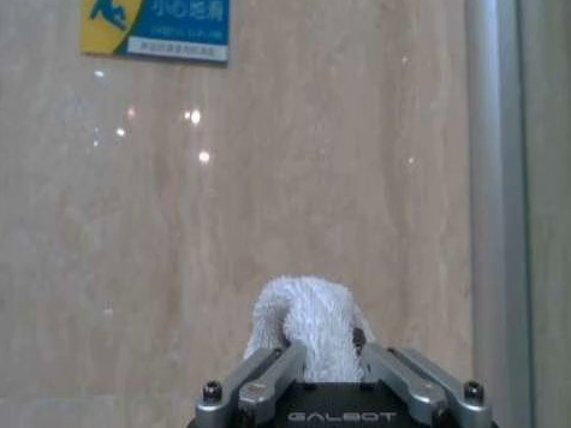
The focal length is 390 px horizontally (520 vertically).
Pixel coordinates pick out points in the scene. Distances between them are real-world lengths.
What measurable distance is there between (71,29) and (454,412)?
13.25 inches

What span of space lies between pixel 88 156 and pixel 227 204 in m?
0.110

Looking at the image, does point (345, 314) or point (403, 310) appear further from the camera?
point (403, 310)

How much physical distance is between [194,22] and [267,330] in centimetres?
22.6

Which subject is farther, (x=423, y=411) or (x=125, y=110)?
(x=125, y=110)

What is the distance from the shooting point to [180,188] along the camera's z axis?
0.319 metres

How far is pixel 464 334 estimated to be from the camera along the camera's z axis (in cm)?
33.3

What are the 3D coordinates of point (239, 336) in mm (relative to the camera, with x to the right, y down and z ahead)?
(-36, 73, 314)

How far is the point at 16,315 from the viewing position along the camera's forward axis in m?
0.300

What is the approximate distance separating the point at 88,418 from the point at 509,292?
33.4 cm

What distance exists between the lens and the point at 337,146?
1.101ft

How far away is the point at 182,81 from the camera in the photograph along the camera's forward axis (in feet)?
1.071

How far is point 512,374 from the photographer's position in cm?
30.5

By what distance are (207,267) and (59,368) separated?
118 mm

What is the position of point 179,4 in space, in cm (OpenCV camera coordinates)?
(-8.7, -13.0, 33.1)

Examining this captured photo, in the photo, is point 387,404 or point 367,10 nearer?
point 387,404

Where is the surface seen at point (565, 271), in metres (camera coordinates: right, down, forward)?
(0.261, 0.040, 0.351)

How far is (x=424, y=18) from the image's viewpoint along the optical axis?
0.355m

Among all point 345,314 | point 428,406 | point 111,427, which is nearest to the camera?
point 428,406

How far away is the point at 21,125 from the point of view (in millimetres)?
311

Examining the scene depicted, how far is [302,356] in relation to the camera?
0.532 feet

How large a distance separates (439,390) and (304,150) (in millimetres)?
222

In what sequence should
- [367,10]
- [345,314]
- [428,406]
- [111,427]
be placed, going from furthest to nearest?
[367,10], [111,427], [345,314], [428,406]
